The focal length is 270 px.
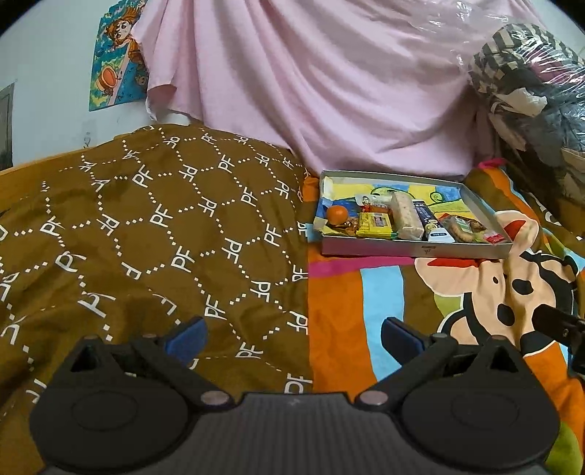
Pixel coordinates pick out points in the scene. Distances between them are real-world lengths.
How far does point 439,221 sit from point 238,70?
1.733 ft

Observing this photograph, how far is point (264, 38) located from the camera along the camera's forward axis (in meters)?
0.488

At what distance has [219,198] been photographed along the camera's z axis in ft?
1.306

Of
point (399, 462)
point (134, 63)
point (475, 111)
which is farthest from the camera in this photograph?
point (475, 111)

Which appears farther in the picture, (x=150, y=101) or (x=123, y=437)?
(x=150, y=101)

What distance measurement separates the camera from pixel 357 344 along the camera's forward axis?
292mm

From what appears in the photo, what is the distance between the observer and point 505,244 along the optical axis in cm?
36.5

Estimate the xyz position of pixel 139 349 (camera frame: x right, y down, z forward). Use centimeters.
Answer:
(-5.3, 3.3, 7.8)

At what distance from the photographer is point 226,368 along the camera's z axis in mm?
225

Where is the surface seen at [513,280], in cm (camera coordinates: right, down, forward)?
(36.0, 4.3, 34.0)

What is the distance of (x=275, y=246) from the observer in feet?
1.320

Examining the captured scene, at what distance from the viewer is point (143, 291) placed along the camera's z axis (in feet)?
0.716

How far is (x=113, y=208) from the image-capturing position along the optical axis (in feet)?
0.926

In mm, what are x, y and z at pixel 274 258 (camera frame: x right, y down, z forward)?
(-29, 6, 388)

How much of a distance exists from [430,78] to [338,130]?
1.084ft

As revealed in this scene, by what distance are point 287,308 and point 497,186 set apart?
558 mm

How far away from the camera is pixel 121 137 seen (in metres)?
0.363

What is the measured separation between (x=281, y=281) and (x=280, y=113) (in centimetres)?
38.3

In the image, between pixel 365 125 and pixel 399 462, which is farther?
pixel 365 125

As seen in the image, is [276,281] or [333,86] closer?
[276,281]

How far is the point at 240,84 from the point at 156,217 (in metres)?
0.397

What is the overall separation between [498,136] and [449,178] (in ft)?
0.814

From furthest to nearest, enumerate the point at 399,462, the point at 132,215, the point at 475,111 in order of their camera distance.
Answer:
the point at 475,111 > the point at 132,215 > the point at 399,462
